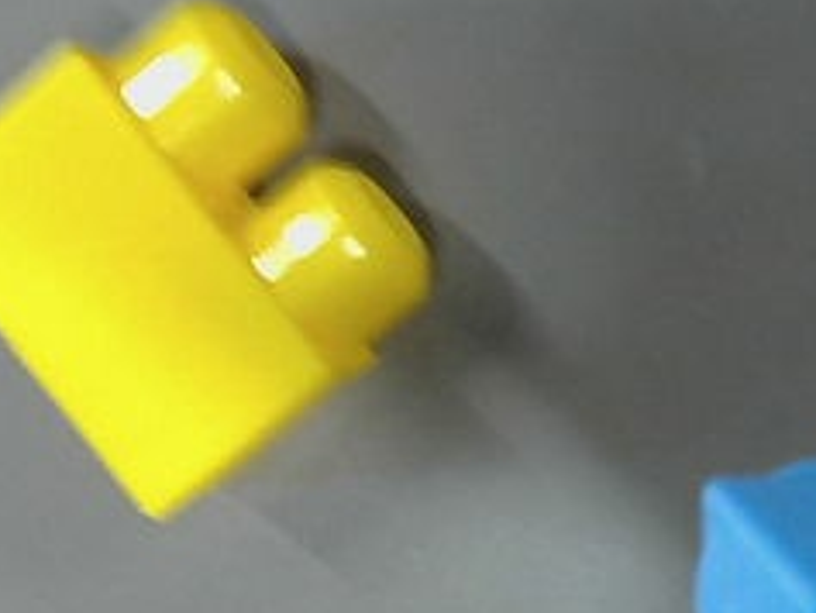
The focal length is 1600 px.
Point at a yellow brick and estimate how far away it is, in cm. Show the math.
Position in the image: (170, 266)
Edges: (38, 62), (310, 409)
Size in pixels = √((310 - 38)² + (409 - 62)²) = 441 px
Actual size ≈ 6.6 cm
Depth = focal length × actual size / size in pixels = 1600 × 6.6 / 441 = 23.9 cm
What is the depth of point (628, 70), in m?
0.263
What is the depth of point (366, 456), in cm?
27.4
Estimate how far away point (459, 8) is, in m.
0.264
